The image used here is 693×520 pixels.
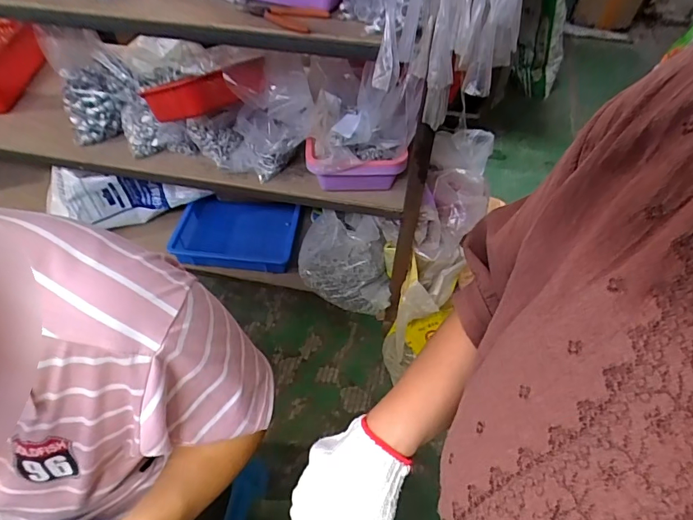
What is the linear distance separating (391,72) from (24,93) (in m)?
1.04

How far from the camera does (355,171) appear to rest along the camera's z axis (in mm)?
921

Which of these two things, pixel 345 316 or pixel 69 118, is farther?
pixel 345 316

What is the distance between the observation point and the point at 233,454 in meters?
0.44

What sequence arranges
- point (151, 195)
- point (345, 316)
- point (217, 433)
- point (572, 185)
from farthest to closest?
1. point (345, 316)
2. point (151, 195)
3. point (217, 433)
4. point (572, 185)

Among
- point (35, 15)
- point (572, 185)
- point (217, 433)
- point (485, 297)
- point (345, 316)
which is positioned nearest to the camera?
point (572, 185)

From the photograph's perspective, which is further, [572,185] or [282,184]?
[282,184]

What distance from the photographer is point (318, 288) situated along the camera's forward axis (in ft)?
3.94

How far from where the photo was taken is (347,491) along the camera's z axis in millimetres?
344

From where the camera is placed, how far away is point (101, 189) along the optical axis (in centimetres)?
122.9

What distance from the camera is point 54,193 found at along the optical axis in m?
1.25

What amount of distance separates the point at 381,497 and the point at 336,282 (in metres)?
0.85

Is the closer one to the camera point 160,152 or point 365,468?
point 365,468

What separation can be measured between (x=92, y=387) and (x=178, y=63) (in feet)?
2.69

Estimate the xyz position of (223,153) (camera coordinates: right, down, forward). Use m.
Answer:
(-0.288, -0.249, 1.032)

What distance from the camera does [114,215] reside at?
132.3cm

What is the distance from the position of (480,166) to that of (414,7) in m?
0.64

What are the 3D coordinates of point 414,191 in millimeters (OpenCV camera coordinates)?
(145, -145, 939)

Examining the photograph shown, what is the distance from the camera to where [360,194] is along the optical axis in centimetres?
100.3

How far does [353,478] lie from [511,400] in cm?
17.5

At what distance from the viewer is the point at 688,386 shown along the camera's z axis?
0.538 ft

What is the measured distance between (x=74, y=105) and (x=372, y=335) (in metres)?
1.02

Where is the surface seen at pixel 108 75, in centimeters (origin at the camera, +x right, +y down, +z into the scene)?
(-55.1, -42.8, 101.8)
